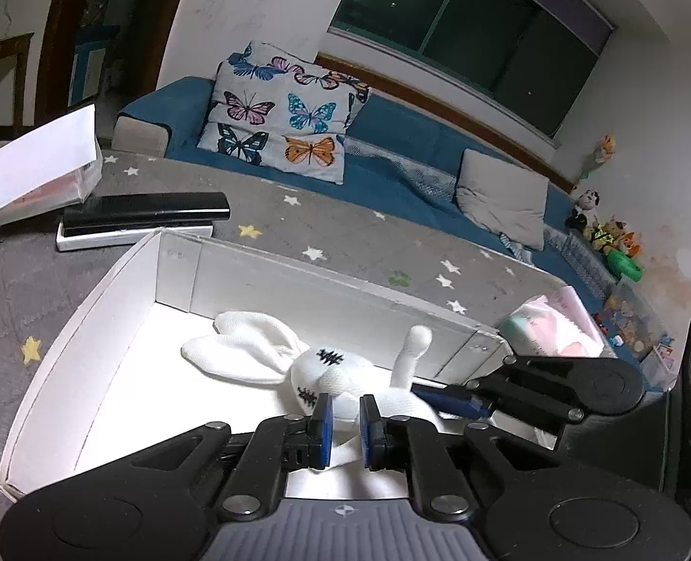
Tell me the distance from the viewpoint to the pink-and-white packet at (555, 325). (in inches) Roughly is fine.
14 in
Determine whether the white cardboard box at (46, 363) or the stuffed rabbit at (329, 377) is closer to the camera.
The white cardboard box
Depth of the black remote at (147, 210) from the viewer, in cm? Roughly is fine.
28 cm
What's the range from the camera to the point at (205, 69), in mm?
1495 mm
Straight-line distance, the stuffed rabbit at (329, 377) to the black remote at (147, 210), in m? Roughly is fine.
0.23 m
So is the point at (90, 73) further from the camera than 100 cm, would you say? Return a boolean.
True
